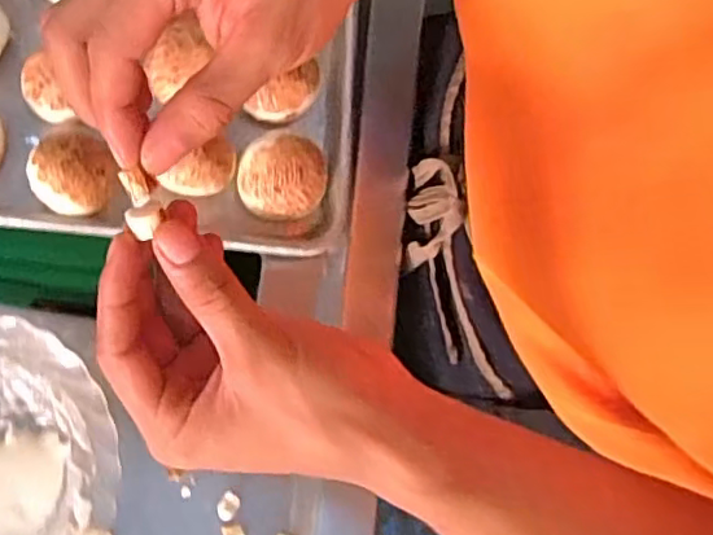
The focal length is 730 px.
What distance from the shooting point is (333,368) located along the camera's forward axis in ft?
0.91

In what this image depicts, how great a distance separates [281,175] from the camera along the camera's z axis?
1.581 feet

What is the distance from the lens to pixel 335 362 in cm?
27.9

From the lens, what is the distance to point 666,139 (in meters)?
0.30

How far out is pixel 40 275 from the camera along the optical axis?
1.723ft

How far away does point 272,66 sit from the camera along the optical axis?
248 mm

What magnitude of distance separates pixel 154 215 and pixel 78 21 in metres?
0.07

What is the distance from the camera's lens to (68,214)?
0.45m

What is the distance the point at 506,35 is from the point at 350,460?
0.22 m

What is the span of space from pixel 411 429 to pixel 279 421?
50mm

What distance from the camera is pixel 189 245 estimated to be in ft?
0.86

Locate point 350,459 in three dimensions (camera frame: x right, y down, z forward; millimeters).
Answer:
(-6, 67, 279)

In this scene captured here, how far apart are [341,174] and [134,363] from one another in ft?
0.91

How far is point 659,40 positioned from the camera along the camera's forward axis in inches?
11.93

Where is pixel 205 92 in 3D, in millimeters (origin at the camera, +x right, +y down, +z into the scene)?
(-52, -60, 242)

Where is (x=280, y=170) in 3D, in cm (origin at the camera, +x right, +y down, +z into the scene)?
(-5.3, -6.5, 48.1)
